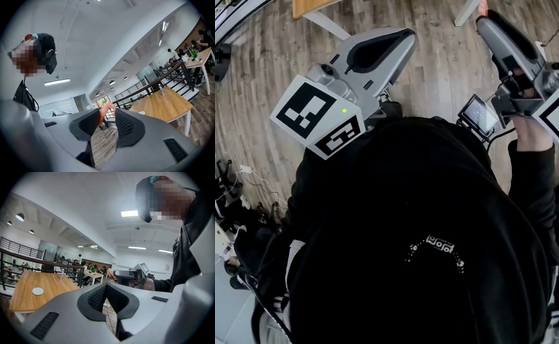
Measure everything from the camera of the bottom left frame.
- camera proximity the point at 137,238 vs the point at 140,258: the point at 137,238
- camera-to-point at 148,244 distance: 8.5 ft
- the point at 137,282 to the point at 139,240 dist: 10.2 ft
